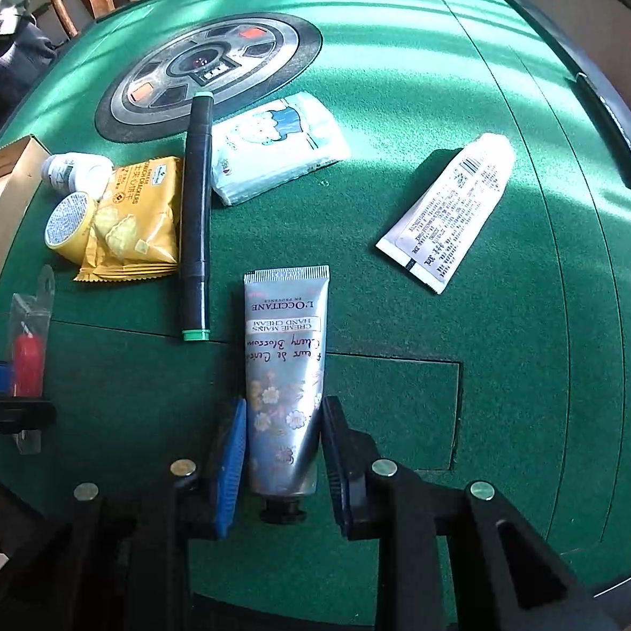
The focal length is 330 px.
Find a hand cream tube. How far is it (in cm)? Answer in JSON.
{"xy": [285, 380], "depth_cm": 11.1}
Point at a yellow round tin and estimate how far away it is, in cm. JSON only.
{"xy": [69, 225], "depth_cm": 14.5}
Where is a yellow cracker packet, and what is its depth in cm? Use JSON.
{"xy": [137, 220], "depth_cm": 14.4}
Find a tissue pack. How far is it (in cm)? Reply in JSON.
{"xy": [282, 147], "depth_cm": 14.6}
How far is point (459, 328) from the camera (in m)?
0.126
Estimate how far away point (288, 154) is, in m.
0.146
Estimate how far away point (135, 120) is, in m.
0.205
